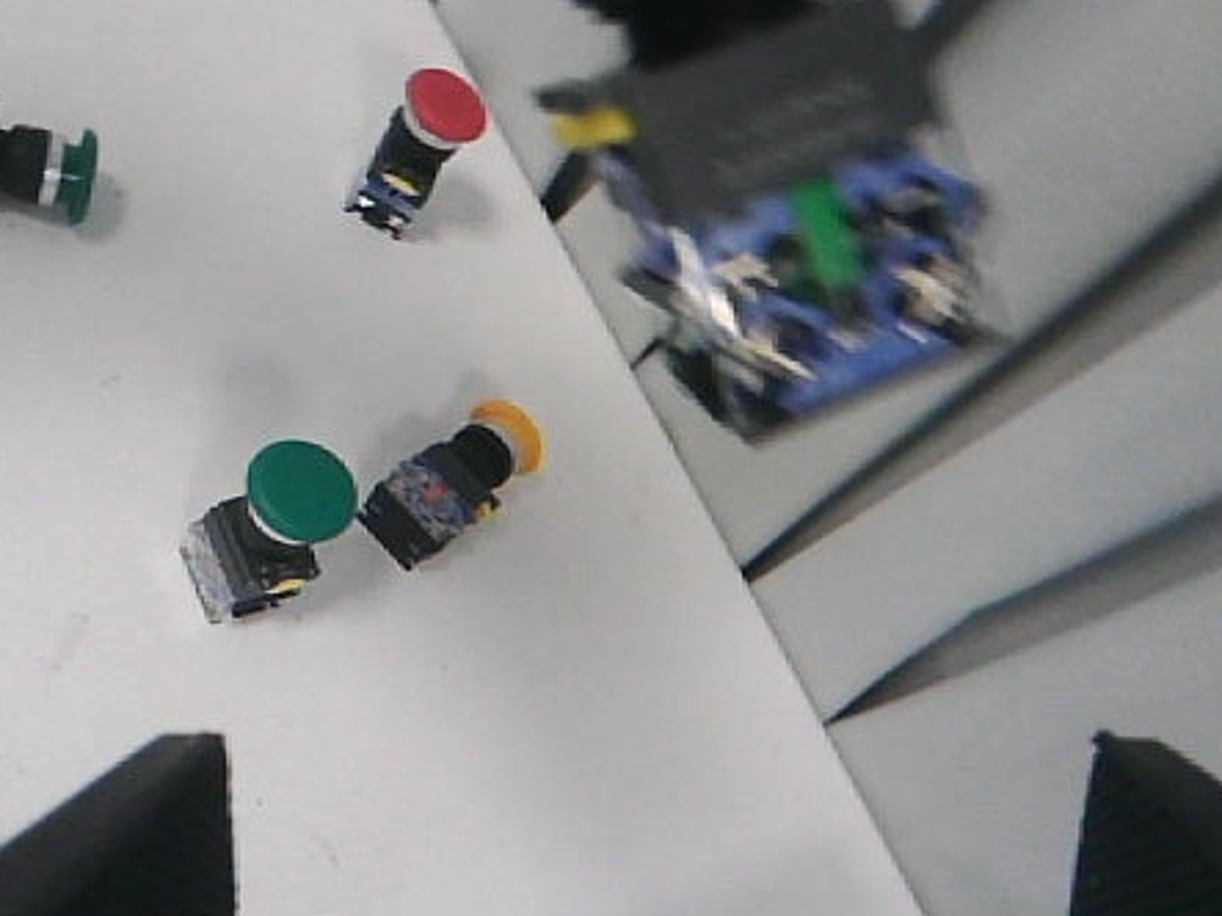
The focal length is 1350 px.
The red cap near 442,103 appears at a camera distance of 591 mm.
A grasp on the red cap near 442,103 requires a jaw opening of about 36 mm.
